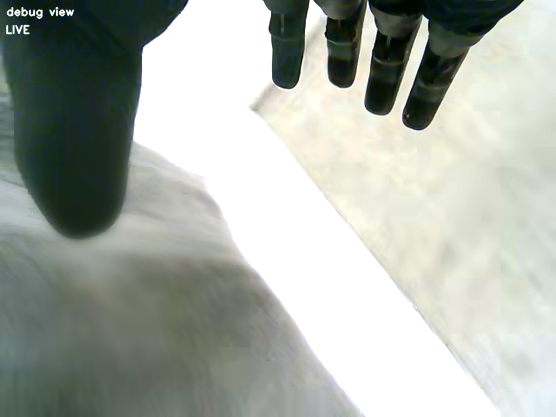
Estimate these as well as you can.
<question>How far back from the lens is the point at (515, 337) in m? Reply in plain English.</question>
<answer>It's about 0.501 m away.</answer>
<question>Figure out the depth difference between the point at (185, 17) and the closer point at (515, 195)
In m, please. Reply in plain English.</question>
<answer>It's 0.137 m deeper.</answer>
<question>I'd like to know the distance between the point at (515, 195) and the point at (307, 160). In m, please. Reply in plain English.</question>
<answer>Looks like 0.409 m.</answer>
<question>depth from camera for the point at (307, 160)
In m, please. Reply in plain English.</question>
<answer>Around 0.792 m.</answer>
